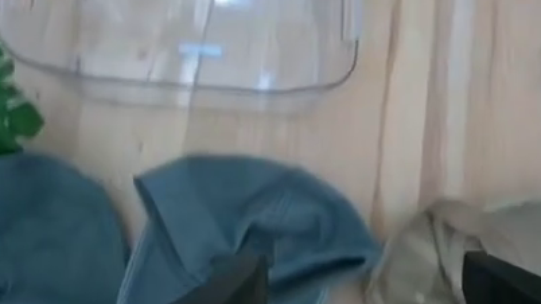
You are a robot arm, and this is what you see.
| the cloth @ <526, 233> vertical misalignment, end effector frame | down by 13.3 cm |
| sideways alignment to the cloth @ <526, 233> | right by 19.4 cm |
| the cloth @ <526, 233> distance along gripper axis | 29.3 cm |
